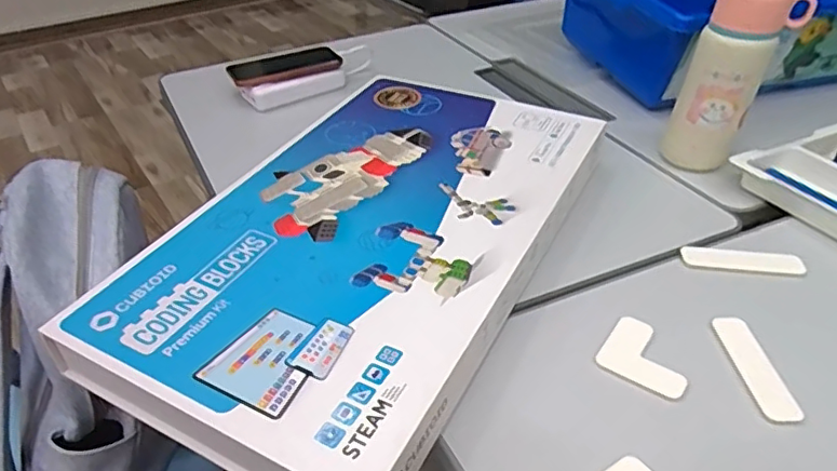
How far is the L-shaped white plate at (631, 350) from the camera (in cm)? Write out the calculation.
Edge pixels: (603, 342), (688, 385)
Actual span ≈ 8.0 cm
Span in the image = sqrt((688 - 603)^2 + (385 - 342)^2) = 95 px
Focal length ≈ 600 px
Distance = focal length * actual span / span in the image = 600 * 8.0 / 95 = 50.5 cm
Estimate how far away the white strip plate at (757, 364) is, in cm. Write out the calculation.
Edge pixels: (721, 317), (790, 423)
Actual span ≈ 10.2 cm
Span in the image = sqrt((790 - 721)^2 + (423 - 317)^2) = 126 px
Distance = focal length * actual span / span in the image = 600 * 10.2 / 126 = 48.6 cm
